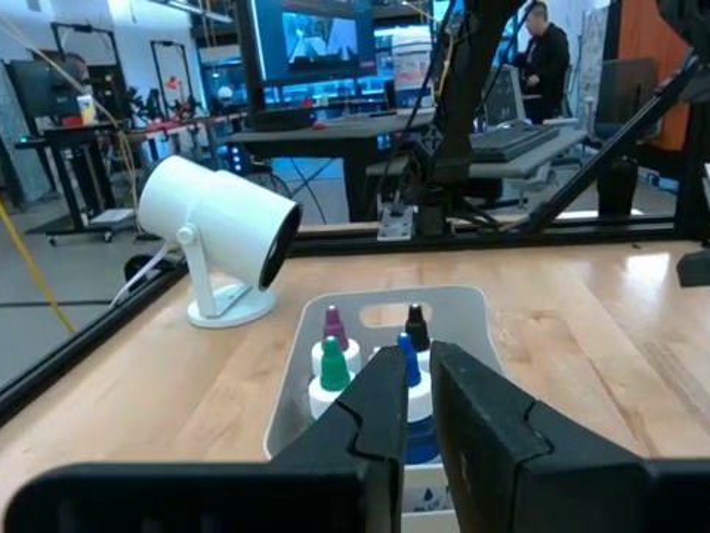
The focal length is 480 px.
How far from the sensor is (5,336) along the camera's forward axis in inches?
95.75

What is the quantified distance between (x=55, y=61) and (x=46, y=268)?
1555mm

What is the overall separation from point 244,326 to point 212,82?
15.475 ft

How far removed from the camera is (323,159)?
1.165 m

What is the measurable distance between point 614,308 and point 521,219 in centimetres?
26.0

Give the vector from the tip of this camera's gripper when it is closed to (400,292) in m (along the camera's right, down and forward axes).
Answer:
(0.024, 0.001, 0.283)

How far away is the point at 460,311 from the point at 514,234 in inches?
14.90

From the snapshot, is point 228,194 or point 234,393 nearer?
point 234,393

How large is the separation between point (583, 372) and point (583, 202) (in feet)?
1.591

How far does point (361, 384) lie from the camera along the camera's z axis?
8.1 centimetres

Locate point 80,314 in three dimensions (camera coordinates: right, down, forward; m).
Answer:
(-1.446, 0.255, 2.551)

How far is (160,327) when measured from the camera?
555mm

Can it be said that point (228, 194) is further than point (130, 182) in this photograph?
No

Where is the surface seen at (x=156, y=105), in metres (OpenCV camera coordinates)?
(-1.739, -1.404, 4.235)

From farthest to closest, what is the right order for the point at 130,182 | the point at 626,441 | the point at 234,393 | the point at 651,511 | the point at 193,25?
the point at 193,25
the point at 130,182
the point at 234,393
the point at 626,441
the point at 651,511

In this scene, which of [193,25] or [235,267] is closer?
[235,267]

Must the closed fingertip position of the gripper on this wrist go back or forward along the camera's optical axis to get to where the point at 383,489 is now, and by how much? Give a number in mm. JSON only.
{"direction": "back", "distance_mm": 57}

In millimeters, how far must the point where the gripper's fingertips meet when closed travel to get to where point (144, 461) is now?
317

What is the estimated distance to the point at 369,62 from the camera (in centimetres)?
147.8

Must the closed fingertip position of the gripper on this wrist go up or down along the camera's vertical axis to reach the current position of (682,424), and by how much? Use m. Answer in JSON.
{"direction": "down", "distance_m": 0.094}

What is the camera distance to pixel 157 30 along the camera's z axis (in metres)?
4.704

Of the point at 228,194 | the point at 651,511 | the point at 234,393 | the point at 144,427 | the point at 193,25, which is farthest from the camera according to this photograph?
the point at 193,25

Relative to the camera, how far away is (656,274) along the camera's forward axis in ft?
1.885

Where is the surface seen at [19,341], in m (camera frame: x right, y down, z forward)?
(-1.637, 0.366, 2.365)

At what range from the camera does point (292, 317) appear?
0.556m

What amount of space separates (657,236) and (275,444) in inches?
26.24

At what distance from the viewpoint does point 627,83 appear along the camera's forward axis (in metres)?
3.617
